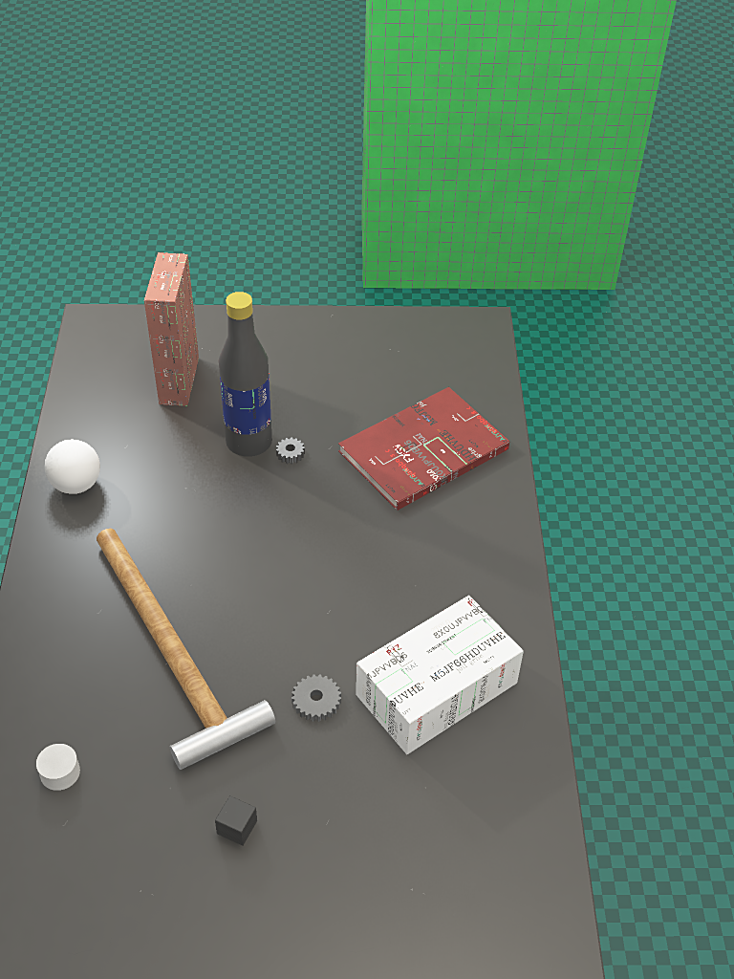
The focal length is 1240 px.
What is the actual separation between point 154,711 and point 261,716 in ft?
0.397

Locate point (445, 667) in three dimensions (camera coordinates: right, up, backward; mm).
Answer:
(83, -187, -1305)

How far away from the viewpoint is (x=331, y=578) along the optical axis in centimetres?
146.1

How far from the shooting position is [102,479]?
5.115ft

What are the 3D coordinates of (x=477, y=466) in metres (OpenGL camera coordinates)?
(0.141, 0.030, -1.586)

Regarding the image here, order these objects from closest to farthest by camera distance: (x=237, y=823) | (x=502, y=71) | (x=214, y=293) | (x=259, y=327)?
1. (x=237, y=823)
2. (x=259, y=327)
3. (x=502, y=71)
4. (x=214, y=293)

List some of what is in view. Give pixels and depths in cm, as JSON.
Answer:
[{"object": "bottle", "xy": [245, 381], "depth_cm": 149.4}, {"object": "ball", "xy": [72, 467], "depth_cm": 149.4}]

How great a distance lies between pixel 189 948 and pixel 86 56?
302.0cm

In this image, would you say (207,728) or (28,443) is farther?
(28,443)

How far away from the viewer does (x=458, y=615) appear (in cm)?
135.1

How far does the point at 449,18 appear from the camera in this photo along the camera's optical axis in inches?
95.16

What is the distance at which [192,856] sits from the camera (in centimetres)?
122.6

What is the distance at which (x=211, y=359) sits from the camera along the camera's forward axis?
5.616ft

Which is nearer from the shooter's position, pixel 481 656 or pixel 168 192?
pixel 481 656

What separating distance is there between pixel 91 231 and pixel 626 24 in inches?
53.33

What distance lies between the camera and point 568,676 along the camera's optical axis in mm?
2197

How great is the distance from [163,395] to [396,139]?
1198 mm

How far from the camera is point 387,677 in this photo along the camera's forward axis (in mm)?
1295
